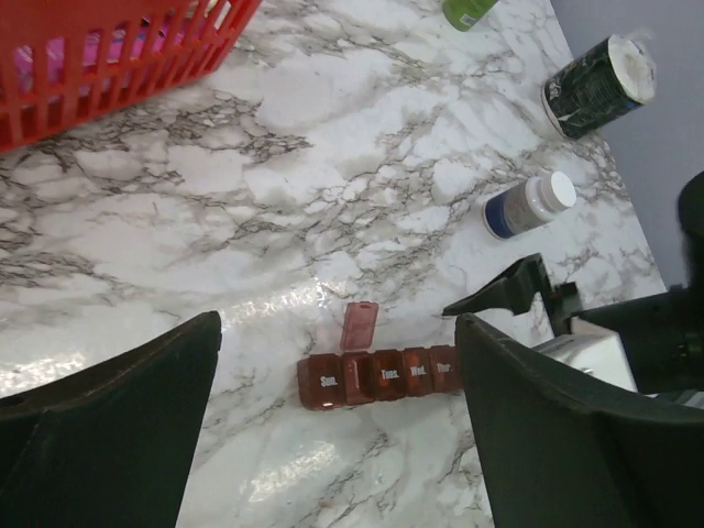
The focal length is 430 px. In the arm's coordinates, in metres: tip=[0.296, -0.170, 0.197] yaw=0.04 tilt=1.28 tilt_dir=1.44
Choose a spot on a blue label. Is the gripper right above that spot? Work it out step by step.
Blue label: at (495, 215)
Where the gripper would land: (214, 375)
Offset right in the image ≈ 0.276 m
Offset up in the image ≈ 0.184 m
Image right, in the arm's axes = (cos(yaw), sin(yaw)) = (cos(0.04), sin(0.04)) = (0.999, 0.040)
Image up, in the arm's axes = (-sin(yaw), cos(yaw)) = (-0.040, 0.999)
Move = offset right × image right + offset up × image up = 0.276 × (0.999, 0.040) + 0.184 × (-0.040, 0.999) = (0.268, 0.195) m
Target = tip + move = (0.296, -0.170) + (0.268, 0.195) = (0.564, 0.025) m
Distance to move = √(0.268² + 0.195²) = 0.331 m
Lined up (within 0.02 m)? 0.331 ≥ 0.02, so no
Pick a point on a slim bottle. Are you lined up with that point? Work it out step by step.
Slim bottle: at (531, 204)
Where the gripper would land: (214, 375)
Offset right in the image ≈ 0.278 m
Offset up in the image ≈ 0.178 m
Image right, in the arm's axes = (cos(yaw), sin(yaw)) = (cos(0.04), sin(0.04)) = (0.999, 0.040)
Image up, in the arm's axes = (-sin(yaw), cos(yaw)) = (-0.040, 0.999)
Move = offset right × image right + offset up × image up = 0.278 × (0.999, 0.040) + 0.178 × (-0.040, 0.999) = (0.271, 0.189) m
Target = tip + move = (0.296, -0.170) + (0.271, 0.189) = (0.567, 0.019) m
Distance to move = √(0.271² + 0.189²) = 0.330 m
Lined up (within 0.02 m)? 0.330 ≥ 0.02, so no
